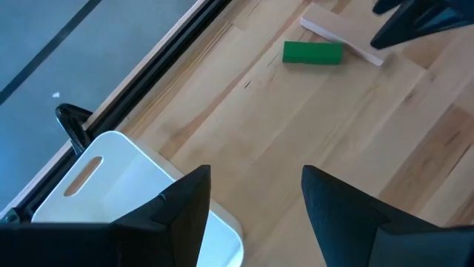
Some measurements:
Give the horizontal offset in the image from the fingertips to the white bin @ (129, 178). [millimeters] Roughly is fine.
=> left: 159
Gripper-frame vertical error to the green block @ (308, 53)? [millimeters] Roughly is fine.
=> up: 50
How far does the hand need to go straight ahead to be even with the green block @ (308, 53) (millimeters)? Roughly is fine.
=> 235
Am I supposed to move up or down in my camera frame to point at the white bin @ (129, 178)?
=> down
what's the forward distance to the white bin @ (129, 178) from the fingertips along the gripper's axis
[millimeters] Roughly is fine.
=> 187
